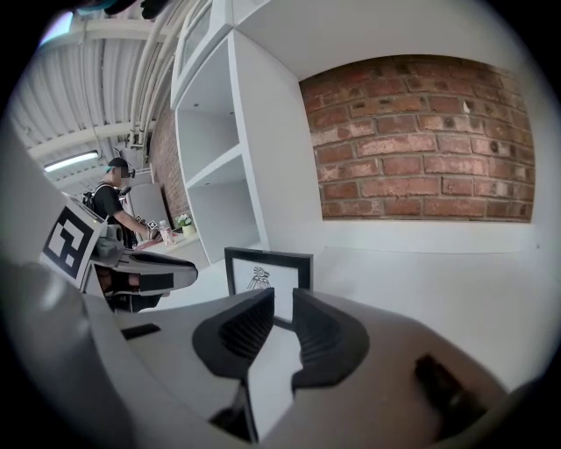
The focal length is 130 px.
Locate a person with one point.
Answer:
(113, 206)

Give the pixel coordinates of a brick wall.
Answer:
[422,141]

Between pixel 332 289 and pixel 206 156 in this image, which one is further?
pixel 206 156

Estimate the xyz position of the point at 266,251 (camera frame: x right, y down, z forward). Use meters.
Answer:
(-0.023, 0.039, 0.181)

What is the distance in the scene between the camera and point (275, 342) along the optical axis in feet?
0.474

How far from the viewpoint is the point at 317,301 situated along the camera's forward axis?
8.4 cm

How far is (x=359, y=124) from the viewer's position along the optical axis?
0.299 m

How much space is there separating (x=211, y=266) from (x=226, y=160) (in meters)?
0.327

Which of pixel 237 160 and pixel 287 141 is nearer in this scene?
pixel 237 160

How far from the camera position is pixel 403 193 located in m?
0.295

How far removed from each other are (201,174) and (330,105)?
422 millimetres

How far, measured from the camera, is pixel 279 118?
0.650 ft

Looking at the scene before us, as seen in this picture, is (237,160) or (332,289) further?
(332,289)

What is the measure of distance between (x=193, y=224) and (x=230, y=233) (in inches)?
34.45

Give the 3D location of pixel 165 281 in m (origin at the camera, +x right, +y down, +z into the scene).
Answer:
(-0.134, 0.066, 0.114)

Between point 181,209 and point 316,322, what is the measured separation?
172.3cm

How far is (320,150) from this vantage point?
389 millimetres

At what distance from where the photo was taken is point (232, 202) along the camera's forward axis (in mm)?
431

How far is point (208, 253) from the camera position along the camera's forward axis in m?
0.361
